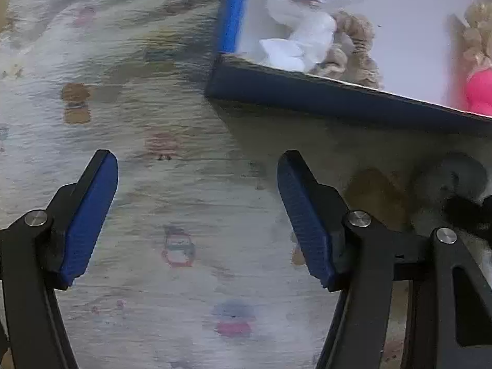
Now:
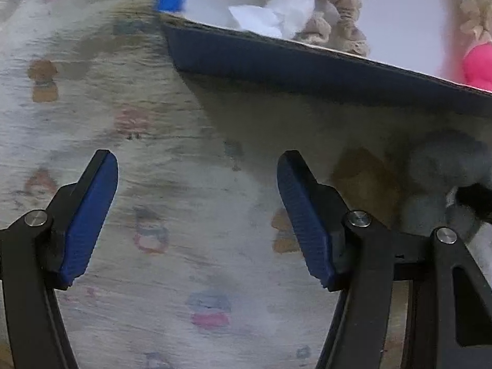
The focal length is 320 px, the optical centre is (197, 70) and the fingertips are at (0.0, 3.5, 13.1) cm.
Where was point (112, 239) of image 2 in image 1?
[141, 254]
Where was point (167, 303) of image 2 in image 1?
[193, 314]
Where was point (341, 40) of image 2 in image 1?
[356, 70]
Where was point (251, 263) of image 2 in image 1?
[272, 274]
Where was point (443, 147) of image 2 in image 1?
[447, 167]
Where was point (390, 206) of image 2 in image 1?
[397, 220]
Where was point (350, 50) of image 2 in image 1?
[364, 79]
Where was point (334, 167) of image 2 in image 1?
[347, 185]
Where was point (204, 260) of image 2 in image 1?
[229, 272]
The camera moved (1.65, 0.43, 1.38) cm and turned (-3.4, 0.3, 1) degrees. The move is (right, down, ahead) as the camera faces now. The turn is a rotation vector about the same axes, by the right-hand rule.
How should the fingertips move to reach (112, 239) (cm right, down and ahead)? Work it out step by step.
Same point in image 1: (141, 254)
Lens distortion: too large to triangulate
Depth ~ 16.1 cm
Right of the camera ~ -4.9 cm
Down from the camera ~ 9.7 cm
From the fingertips = (right, down, depth) - fingertips = (-4.9, 9.7, 16.1) - (0.0, 3.5, 13.1) = (-4.9, 6.2, 3.0) cm
Would the fingertips close on that exact spot? no
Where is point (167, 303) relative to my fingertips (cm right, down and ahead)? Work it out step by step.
Same point in image 1: (193, 314)
Lens distortion: too large to triangulate
Depth ~ 14.6 cm
Right of the camera ~ -1.7 cm
Down from the camera ~ 13.2 cm
From the fingertips = (right, down, depth) - fingertips = (-1.7, 13.2, 14.6) - (0.0, 3.5, 13.1) = (-1.7, 9.7, 1.5) cm
Would the fingertips close on that exact spot? no
